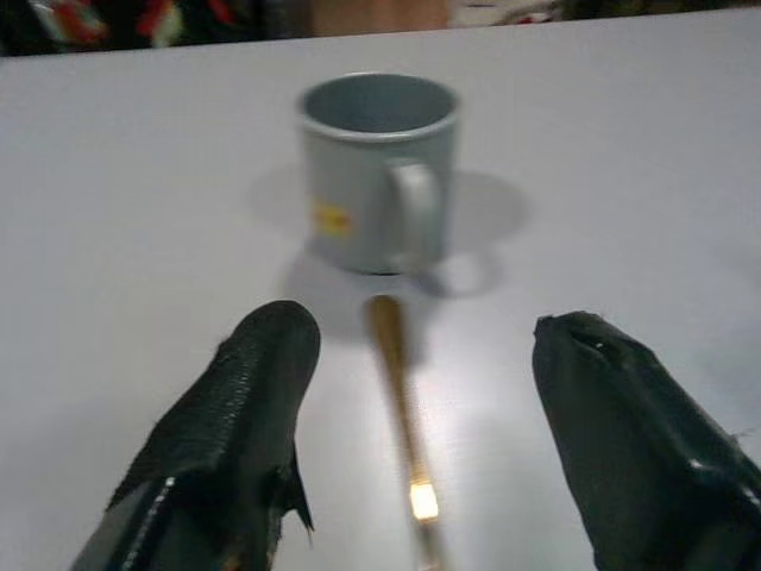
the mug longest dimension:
0.107 meters
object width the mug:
0.068 meters
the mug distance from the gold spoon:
0.099 meters
